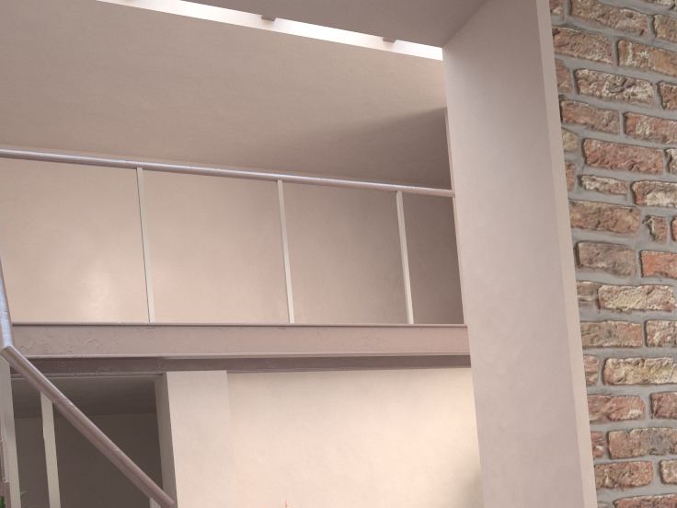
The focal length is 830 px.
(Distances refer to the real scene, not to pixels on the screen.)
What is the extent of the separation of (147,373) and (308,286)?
9.48 ft

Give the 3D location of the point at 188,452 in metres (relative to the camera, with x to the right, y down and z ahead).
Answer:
(-1.00, 1.29, 5.48)

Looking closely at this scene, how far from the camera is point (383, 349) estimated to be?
5648mm

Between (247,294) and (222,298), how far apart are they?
0.82 ft

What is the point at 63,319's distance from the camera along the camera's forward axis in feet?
24.3

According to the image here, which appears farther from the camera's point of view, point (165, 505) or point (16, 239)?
point (16, 239)

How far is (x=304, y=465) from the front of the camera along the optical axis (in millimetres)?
5940

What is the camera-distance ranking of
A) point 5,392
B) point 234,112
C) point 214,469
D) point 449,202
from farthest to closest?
point 449,202 → point 234,112 → point 214,469 → point 5,392

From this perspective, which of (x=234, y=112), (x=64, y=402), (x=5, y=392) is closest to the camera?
(x=64, y=402)

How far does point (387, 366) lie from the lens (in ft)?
21.0

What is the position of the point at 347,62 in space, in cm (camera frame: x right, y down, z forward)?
(8, -136, 665)

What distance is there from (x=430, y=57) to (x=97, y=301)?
344 cm

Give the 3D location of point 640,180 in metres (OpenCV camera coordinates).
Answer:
(0.67, -0.16, 1.88)

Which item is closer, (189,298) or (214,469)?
(214,469)

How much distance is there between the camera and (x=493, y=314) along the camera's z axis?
6.39 ft

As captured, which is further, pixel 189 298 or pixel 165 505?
pixel 189 298

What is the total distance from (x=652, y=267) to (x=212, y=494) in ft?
13.9

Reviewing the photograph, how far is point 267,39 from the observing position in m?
6.29

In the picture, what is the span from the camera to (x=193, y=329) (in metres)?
5.20

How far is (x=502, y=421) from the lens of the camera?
1.88 metres

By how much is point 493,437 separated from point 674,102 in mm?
865

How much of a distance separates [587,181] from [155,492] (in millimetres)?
1746

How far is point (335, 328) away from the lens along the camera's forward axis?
5561 millimetres
